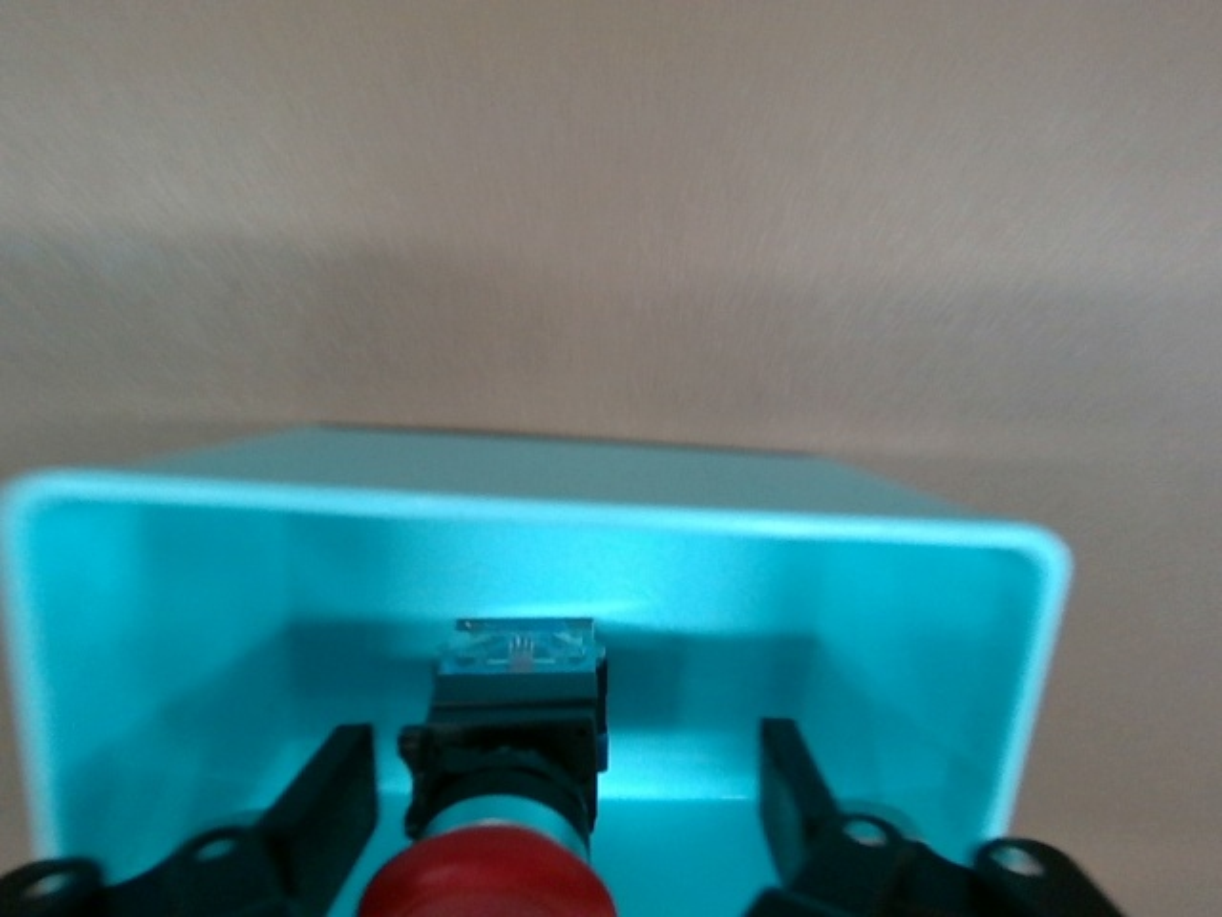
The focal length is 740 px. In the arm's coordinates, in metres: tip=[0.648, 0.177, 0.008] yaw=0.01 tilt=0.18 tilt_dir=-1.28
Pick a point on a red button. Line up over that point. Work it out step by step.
Red button: pixel (501, 841)
Spot straight below the gripper: (570, 746)
Offset right in the picture ≈ -0.009 m
Offset up in the picture ≈ 0.023 m (as if seen from straight overhead; perspective puts the point's pixel below the landing spot)
Picture right, in the arm's axes = (cos(yaw), sin(yaw)) = (cos(0.01), sin(0.01)) = (1.000, 0.010)
Picture up, in the arm's axes = (-sin(yaw), cos(yaw)) = (-0.010, 1.000)
Move = offset right × picture right + offset up × picture up = -0.009 × (1.000, 0.010) + 0.023 × (-0.010, 1.000) = (-0.009, 0.023) m
Target = tip + move = (0.648, 0.177) + (-0.009, 0.023) = (0.639, 0.200) m
Distance to move = √((-0.009)² + 0.023²) = 0.025 m
Lined up to begin with (within 0.02 m)? 0.025 ≥ 0.02, so no
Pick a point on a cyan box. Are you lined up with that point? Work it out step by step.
Cyan box: pixel (172, 553)
Spot straight below the gripper: (570, 746)
Offset right in the picture ≈ -0.068 m
Offset up in the picture ≈ 0.055 m
Picture right, in the arm's axes = (cos(yaw), sin(yaw)) = (cos(0.01), sin(0.01)) = (1.000, 0.010)
Picture up, in the arm's axes = (-sin(yaw), cos(yaw)) = (-0.010, 1.000)
Move = offset right × picture right + offset up × picture up = -0.068 × (1.000, 0.010) + 0.055 × (-0.010, 1.000) = (-0.069, 0.054) m
Target = tip + move = (0.648, 0.177) + (-0.069, 0.054) = (0.579, 0.231) m
Distance to move = √((-0.069)² + 0.054²) = 0.088 m
Lined up (within 0.02 m)? 0.088 ≥ 0.02, so no
